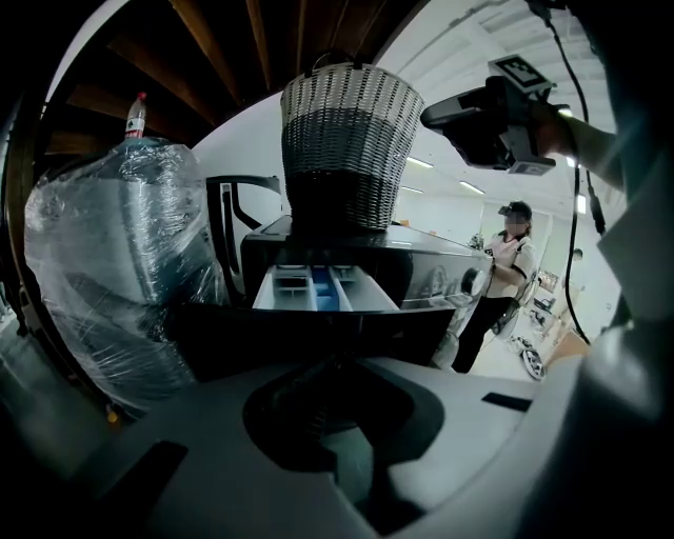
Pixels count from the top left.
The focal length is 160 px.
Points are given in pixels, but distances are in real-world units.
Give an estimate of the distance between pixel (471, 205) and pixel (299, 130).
approx. 657.4 cm
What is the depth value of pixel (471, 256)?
approx. 29.8 cm
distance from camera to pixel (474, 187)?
approx. 350.1 cm
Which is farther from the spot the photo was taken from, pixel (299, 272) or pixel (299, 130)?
pixel (299, 130)
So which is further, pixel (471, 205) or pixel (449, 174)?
pixel (471, 205)
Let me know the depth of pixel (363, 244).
approx. 24.2 cm
